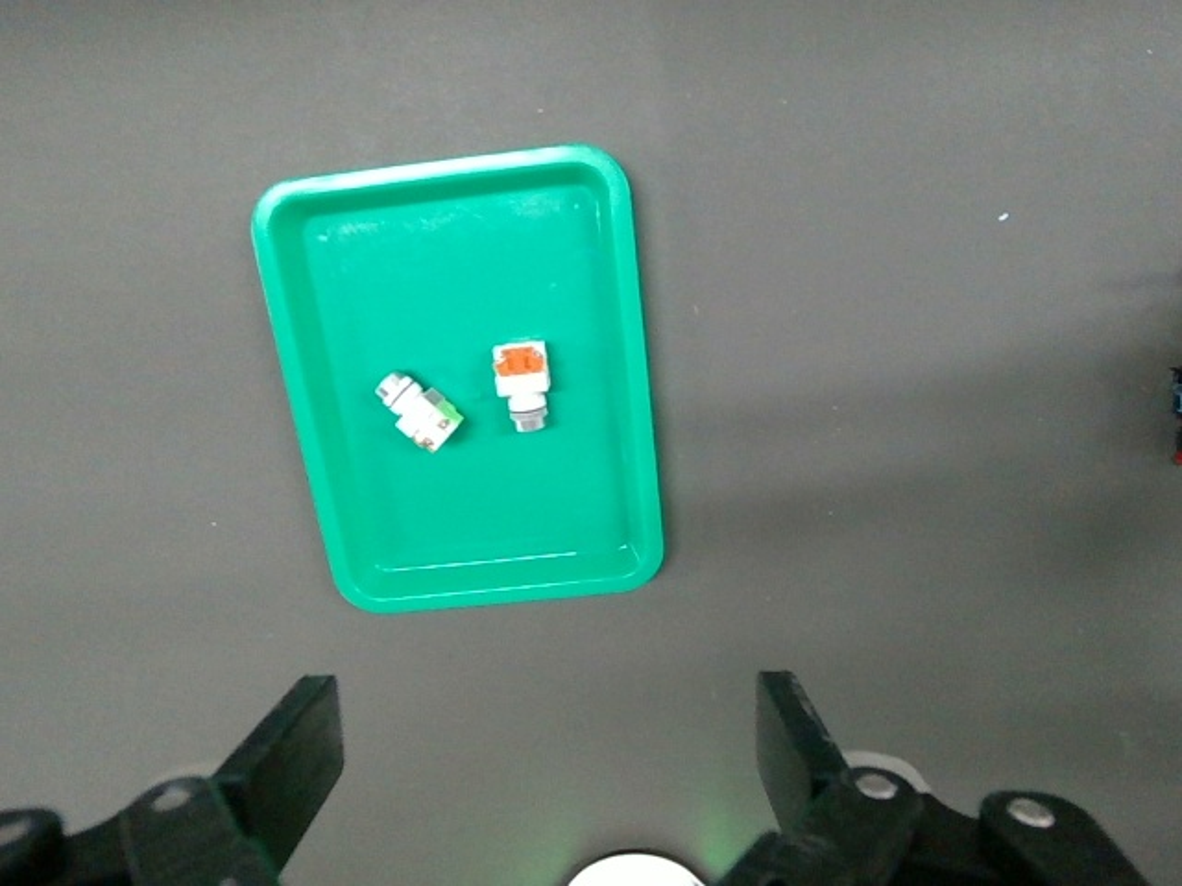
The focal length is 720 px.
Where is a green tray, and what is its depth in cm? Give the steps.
Pixel: (403, 268)
Endpoints: (435, 163), (488, 602)
Span in pixels = √((488 - 435)² + (602 - 163)²) = 442 px
Physical span ≈ 32.9 cm
Distance = focal length × physical span / span in pixels = 720 × 32.9 / 442 = 53.6 cm
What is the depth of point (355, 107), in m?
0.494
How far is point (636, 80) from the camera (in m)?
0.486
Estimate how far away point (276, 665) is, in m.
0.624
